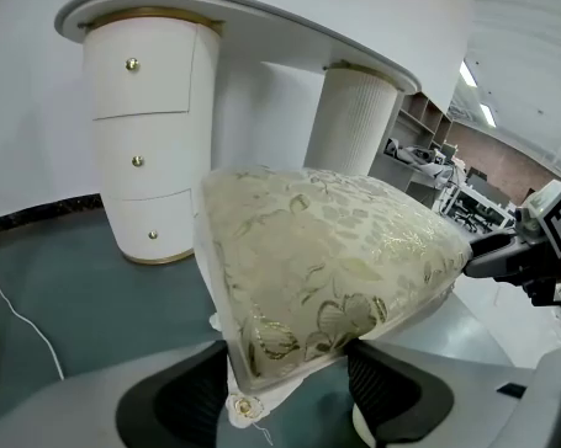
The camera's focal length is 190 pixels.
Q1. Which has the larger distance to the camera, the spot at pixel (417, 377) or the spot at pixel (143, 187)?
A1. The spot at pixel (143, 187).

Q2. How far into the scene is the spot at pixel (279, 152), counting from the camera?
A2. About 1069 millimetres.

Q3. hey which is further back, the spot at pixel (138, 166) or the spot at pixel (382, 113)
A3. The spot at pixel (382, 113).

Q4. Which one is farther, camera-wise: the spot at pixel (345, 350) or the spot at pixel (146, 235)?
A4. The spot at pixel (146, 235).

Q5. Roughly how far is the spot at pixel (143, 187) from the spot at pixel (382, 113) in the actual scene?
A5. About 815 millimetres.

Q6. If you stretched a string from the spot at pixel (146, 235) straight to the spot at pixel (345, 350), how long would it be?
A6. About 609 millimetres.

